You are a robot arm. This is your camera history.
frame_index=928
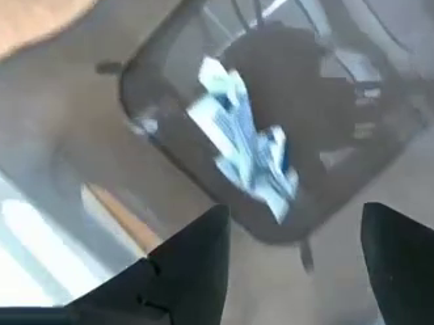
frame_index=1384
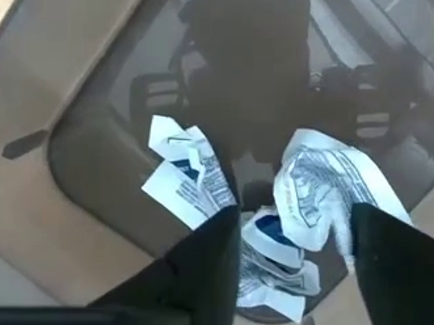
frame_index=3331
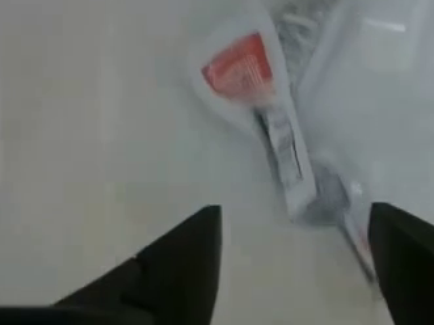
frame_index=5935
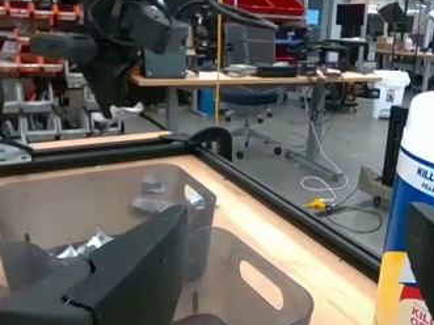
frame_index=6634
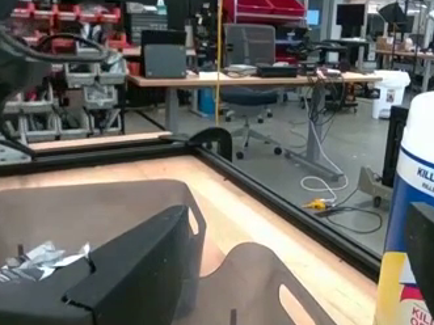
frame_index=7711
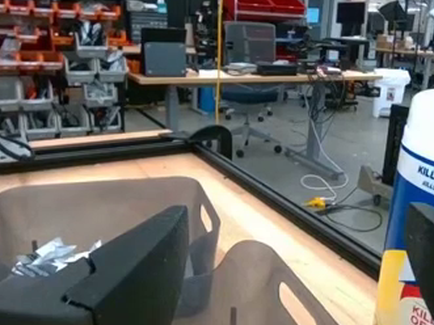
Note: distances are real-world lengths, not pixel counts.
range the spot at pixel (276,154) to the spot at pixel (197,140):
252 centimeters
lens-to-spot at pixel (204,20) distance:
380 centimeters
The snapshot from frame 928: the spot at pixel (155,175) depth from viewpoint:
21 centimeters
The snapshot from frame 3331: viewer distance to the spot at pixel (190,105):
14 centimeters
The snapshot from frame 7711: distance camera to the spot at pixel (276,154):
328 centimeters
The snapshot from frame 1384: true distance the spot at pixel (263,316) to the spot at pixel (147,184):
7 centimeters
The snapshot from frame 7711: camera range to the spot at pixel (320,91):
315 centimeters
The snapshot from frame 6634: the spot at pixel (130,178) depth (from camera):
68 centimeters
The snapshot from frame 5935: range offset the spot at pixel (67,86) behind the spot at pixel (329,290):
186 centimeters
